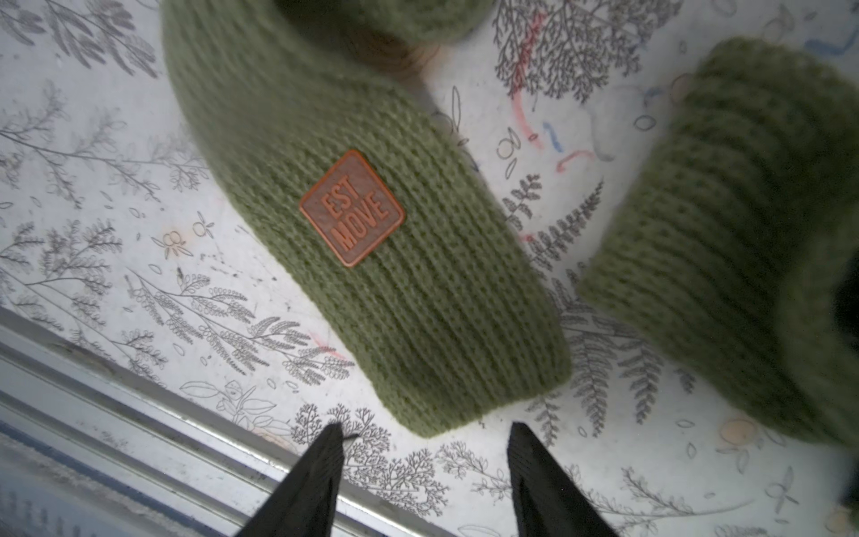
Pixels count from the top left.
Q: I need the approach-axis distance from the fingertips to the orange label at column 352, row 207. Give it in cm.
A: About 4.8 cm.
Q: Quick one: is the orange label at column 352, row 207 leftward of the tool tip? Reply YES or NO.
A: YES.
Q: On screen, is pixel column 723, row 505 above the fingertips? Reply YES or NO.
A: NO.
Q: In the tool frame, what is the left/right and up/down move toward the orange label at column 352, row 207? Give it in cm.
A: Left by 2.8 cm, up by 5.6 cm.
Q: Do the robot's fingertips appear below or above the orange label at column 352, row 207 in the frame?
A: Below.
